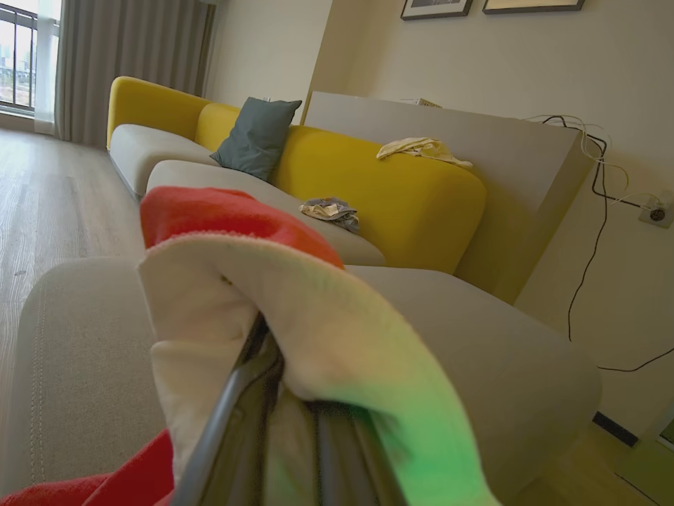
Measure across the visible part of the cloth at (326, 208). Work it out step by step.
Actual size ≈ 18.7 cm
Edges: (307, 201), (358, 220)
Size in the image = sqrt((358 - 307)^2 + (220 - 201)^2) = 54 px
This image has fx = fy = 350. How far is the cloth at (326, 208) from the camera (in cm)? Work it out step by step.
Depth = focal length * actual size / size in the image = 350 * 18.7 / 54 = 121.2 cm
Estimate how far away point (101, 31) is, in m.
2.886
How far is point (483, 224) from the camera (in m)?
1.187
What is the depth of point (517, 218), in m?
1.105
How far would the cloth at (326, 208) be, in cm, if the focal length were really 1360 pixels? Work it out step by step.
Depth = focal length * actual size / size in the image = 1360 * 18.7 / 54 = 471.0 cm
